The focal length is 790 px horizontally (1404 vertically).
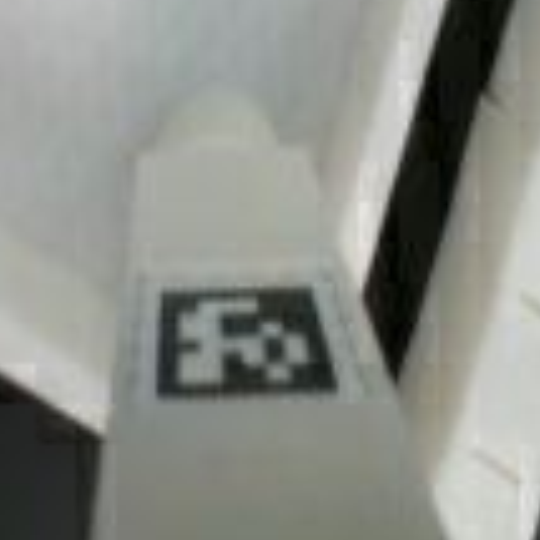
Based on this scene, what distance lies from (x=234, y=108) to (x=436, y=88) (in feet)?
0.147

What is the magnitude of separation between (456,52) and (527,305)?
0.120 ft

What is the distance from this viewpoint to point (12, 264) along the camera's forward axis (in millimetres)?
162

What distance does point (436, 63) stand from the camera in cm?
17.5

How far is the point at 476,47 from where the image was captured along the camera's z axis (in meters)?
0.175

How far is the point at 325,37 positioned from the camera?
0.558ft

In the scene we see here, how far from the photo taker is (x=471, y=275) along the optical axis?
0.543ft

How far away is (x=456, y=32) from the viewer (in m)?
0.174

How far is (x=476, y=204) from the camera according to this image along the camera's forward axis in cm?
16.9

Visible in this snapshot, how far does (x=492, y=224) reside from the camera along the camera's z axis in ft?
0.531

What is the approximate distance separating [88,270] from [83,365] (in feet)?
0.086

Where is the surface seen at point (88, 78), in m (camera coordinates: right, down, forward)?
(-0.039, -0.023, 0.167)

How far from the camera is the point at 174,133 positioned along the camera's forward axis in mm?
167

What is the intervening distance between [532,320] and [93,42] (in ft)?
0.306

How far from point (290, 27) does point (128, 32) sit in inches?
1.35

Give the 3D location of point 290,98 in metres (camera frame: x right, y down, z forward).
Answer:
(0.004, -0.021, 0.172)

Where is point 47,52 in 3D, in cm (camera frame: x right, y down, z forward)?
(-4.7, -2.6, 16.6)

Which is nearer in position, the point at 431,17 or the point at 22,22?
the point at 431,17

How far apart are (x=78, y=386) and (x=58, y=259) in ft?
0.096
